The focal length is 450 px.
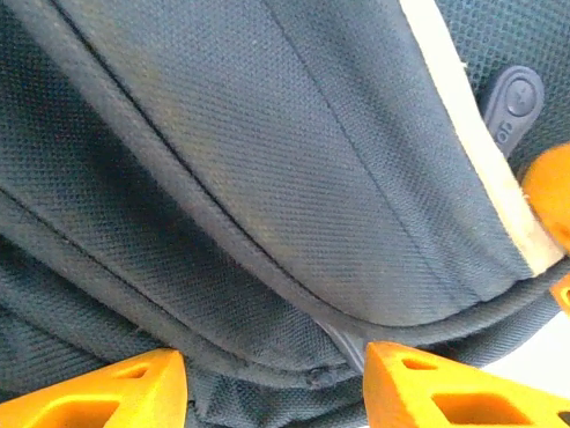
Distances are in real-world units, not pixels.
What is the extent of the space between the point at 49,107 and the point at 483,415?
0.089 m

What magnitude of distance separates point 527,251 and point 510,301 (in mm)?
17

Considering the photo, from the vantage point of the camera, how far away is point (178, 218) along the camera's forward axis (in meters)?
0.093

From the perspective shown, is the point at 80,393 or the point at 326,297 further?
the point at 326,297

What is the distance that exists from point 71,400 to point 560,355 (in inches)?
10.31

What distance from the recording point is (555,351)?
0.249 m

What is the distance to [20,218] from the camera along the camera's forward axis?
7.5 cm

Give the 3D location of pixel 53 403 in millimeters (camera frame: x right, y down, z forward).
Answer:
(-36, 29, 69)

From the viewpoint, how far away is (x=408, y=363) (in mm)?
83

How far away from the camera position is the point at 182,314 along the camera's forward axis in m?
0.092

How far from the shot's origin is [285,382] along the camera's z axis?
0.368ft

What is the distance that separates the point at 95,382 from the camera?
0.075 metres

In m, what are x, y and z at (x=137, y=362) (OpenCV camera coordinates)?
(-0.027, 0.027, 0.083)

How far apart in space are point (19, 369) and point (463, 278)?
9.5 cm

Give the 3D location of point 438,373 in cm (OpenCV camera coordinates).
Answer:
(2.6, 2.7, 7.7)

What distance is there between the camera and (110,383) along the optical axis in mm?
75

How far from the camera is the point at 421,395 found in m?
0.070

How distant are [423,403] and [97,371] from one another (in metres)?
0.054
